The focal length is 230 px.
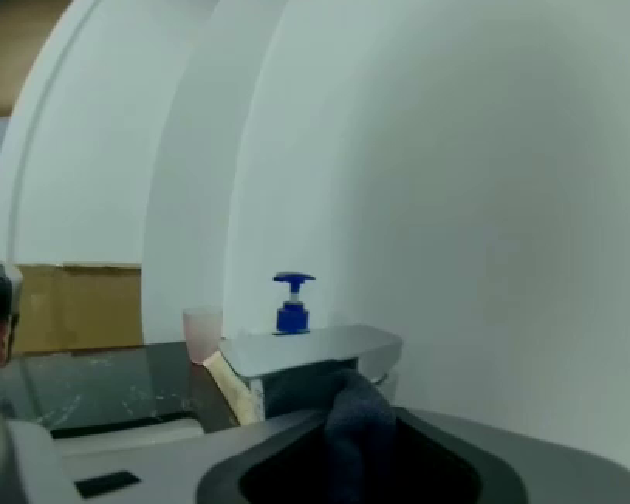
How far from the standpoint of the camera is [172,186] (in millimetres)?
552

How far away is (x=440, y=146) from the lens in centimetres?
17.4

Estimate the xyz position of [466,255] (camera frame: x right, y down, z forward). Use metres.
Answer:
(0.108, -0.001, 0.146)

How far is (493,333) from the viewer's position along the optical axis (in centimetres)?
12.1

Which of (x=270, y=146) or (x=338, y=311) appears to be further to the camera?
(x=270, y=146)

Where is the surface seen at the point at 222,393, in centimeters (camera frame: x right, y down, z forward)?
(-15.3, 21.1, 31.7)

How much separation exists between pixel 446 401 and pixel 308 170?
324 millimetres

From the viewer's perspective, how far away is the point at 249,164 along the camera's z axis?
21.61 inches

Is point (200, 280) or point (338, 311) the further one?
point (200, 280)

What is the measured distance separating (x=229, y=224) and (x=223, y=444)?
23.62 inches

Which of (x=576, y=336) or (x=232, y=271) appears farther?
(x=232, y=271)

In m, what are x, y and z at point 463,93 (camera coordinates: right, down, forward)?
(0.116, -0.141, 0.159)

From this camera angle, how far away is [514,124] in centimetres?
12.4

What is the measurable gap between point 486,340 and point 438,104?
203 mm

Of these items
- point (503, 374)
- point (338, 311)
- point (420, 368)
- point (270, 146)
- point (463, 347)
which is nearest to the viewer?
point (503, 374)

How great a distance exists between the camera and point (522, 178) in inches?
4.67

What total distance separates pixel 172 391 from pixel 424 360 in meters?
0.37

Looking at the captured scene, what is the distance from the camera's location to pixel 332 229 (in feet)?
0.91

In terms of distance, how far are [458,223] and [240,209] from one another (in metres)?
0.50

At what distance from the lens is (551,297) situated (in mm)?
94

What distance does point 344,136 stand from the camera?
281mm

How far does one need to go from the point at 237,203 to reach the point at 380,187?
0.44m

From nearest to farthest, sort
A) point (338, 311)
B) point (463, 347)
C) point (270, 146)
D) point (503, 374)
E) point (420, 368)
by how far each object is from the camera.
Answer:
point (503, 374) < point (463, 347) < point (420, 368) < point (338, 311) < point (270, 146)
